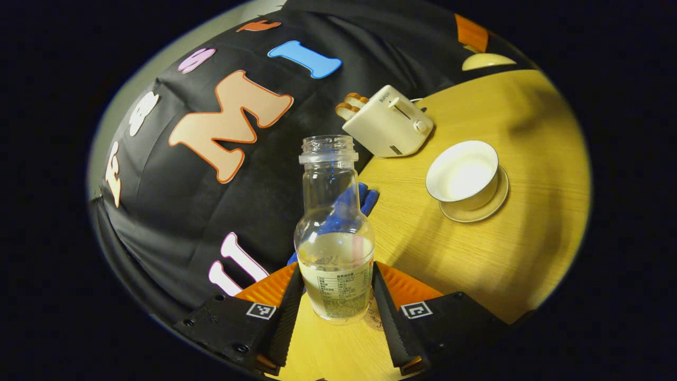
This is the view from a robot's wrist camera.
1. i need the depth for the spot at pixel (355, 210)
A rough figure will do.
11 cm
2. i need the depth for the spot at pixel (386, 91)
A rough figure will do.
29 cm
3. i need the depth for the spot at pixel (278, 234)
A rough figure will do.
51 cm
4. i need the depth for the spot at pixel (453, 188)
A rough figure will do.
15 cm
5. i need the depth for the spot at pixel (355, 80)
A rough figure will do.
48 cm
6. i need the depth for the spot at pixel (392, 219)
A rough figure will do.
27 cm
